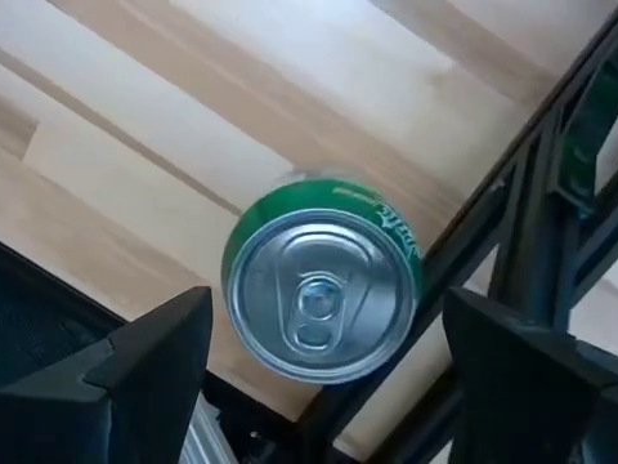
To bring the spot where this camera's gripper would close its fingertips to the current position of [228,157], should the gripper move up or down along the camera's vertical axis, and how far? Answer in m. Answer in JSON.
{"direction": "up", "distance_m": 0.061}

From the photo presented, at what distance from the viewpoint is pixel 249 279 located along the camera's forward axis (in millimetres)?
117

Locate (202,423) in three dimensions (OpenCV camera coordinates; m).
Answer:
(-0.062, 0.111, 0.241)

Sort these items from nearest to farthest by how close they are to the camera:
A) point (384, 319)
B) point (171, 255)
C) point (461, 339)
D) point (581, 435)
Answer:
point (581, 435) → point (461, 339) → point (384, 319) → point (171, 255)

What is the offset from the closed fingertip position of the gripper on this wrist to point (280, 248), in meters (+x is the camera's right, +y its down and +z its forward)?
(-0.013, -0.014, 0.007)

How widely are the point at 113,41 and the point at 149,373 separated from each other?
21.4 cm

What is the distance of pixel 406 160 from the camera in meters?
0.233

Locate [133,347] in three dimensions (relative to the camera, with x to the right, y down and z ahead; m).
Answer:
(-0.030, 0.020, 0.070)

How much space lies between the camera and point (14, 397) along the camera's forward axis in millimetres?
40

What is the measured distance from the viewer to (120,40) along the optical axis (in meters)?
0.222

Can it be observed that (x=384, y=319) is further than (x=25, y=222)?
No

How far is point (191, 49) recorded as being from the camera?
0.729ft

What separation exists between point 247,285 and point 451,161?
6.21 inches

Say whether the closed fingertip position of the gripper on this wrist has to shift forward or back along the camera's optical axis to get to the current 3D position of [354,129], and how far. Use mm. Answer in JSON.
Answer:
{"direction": "forward", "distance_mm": 120}

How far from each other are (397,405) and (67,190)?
0.244 metres

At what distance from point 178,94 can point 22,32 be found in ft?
0.305

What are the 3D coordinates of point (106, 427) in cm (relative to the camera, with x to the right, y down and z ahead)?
(-2.8, 2.7, 5.6)

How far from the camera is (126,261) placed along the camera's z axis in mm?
254

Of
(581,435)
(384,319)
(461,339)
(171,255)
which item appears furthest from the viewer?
(171,255)

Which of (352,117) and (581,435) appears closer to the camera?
(581,435)

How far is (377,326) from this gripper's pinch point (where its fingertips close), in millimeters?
24

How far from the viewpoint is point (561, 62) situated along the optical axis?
0.716 feet

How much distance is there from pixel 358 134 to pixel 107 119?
0.142 metres

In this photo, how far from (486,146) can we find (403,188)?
0.048 meters

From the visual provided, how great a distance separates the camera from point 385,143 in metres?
0.231

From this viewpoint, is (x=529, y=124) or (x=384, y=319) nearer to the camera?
(x=384, y=319)

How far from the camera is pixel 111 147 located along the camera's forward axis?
0.237 metres
